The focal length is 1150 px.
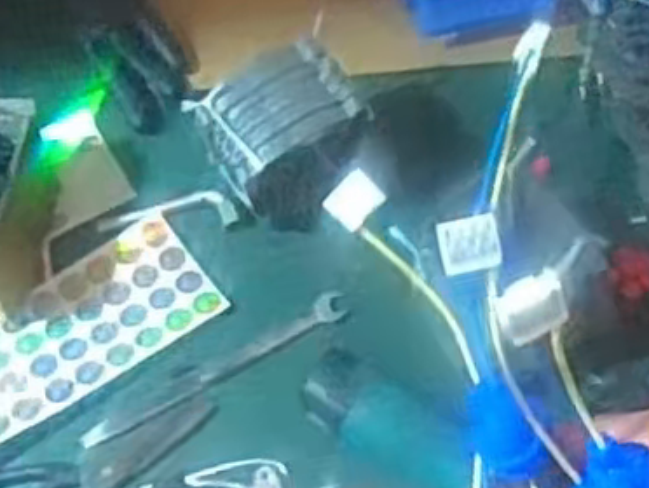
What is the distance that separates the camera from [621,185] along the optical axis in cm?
88.5

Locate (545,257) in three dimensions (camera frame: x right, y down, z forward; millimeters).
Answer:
(154, 9, 798)

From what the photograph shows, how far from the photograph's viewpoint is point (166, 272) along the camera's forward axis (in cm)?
87.4

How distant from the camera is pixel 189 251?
34.56 inches

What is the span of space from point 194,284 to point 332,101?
176 mm

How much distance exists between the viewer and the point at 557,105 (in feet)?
2.999

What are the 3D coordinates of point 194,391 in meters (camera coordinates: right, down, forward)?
(-0.093, 0.105, 0.825)

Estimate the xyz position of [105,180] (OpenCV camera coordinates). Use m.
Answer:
(-0.176, -0.052, 0.924)

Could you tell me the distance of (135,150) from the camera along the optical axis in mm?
936

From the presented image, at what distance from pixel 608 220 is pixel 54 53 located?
0.470 meters

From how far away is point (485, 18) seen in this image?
0.935 m

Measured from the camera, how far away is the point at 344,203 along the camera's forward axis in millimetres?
378

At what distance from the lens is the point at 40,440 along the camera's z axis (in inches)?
31.97

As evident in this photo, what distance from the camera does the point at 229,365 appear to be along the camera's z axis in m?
0.832
